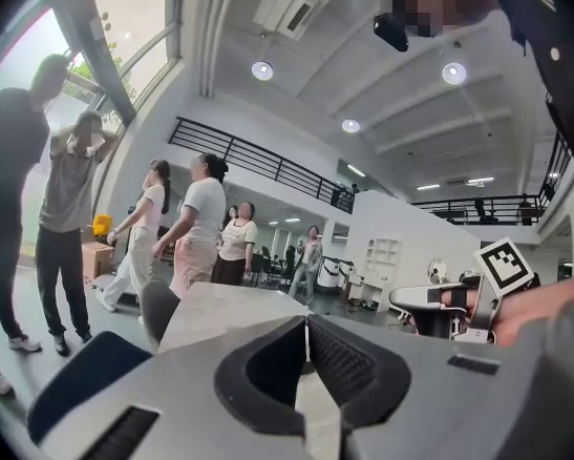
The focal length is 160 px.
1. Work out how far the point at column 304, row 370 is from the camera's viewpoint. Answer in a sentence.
The depth of the point at column 304, row 370 is 344 mm.
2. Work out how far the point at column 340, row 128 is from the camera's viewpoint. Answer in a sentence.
The depth of the point at column 340, row 128 is 5415 mm.
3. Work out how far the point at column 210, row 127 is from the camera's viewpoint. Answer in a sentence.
The depth of the point at column 210, row 127 is 3783 mm.
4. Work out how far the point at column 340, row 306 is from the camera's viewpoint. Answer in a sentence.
The depth of the point at column 340, row 306 is 3412 mm.
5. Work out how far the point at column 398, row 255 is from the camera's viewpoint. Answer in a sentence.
The depth of the point at column 398, row 255 is 3576 mm.
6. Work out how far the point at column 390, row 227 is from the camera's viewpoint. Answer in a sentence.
The depth of the point at column 390, row 227 is 3992 mm.
